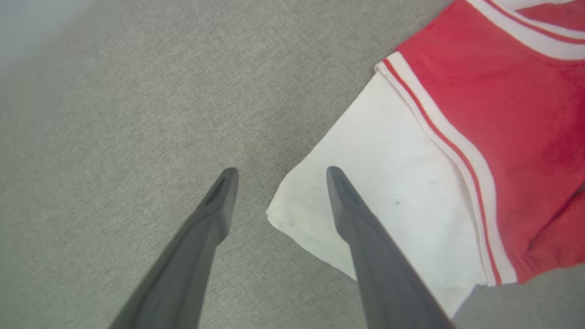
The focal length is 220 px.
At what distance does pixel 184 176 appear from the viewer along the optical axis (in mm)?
166

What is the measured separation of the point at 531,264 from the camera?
12.8 centimetres

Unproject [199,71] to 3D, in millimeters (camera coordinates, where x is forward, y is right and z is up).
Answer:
(175, -73, 68)

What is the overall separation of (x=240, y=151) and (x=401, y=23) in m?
0.15

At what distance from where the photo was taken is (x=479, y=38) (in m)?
0.14

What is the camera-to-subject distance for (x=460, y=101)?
0.471 feet

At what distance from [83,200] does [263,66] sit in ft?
0.59

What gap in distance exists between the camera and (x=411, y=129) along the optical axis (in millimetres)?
149

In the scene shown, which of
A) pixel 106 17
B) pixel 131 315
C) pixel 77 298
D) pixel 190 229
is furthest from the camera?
pixel 106 17

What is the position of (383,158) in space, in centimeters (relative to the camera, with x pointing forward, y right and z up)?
(14.9, 6.2, -0.1)

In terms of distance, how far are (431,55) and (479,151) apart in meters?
0.07

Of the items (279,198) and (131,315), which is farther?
(279,198)

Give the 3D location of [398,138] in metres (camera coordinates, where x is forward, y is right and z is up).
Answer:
(0.149, 0.072, 0.013)

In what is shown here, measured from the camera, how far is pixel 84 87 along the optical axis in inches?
7.51

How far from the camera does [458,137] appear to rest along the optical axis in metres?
0.14

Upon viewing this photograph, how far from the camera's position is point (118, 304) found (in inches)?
6.41

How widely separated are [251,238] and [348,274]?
7.1 cm

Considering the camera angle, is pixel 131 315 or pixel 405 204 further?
pixel 405 204

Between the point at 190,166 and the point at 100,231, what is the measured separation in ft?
0.30

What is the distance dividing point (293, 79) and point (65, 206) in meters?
0.21

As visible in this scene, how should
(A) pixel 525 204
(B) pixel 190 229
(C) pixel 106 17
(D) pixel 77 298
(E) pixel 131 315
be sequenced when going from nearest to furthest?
1. (E) pixel 131 315
2. (B) pixel 190 229
3. (A) pixel 525 204
4. (D) pixel 77 298
5. (C) pixel 106 17

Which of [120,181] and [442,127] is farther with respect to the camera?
[120,181]

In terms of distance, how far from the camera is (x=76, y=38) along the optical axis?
8.07 inches
